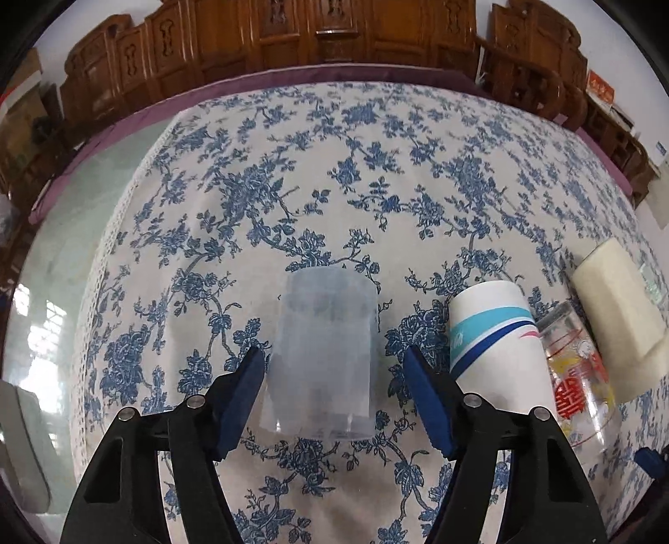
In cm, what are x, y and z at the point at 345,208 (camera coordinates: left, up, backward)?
(-1.0, 6.4, -21.1)

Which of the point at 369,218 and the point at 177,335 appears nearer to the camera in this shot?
the point at 177,335

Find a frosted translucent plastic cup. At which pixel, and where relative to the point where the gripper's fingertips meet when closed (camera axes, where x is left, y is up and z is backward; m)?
[322,352], offset (0.005, 0.004, 0.017)

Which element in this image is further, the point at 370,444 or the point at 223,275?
the point at 223,275

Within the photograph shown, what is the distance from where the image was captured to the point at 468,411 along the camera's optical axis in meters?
0.068

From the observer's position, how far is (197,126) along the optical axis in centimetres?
30.3

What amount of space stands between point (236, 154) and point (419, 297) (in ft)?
0.815

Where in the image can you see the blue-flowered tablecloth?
(376, 168)

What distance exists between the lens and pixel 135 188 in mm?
246

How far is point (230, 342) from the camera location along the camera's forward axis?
0.162 metres

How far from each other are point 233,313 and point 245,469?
0.355 ft

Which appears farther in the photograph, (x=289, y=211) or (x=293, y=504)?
(x=289, y=211)

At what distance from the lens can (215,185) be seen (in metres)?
0.233

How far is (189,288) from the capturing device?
181 mm

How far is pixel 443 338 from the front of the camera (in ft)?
0.528

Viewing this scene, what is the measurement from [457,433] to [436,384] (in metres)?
0.023

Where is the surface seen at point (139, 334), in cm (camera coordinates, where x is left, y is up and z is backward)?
(15.9, -4.1, -16.3)

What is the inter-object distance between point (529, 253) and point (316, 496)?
10.35 inches

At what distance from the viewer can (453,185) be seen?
0.227 metres
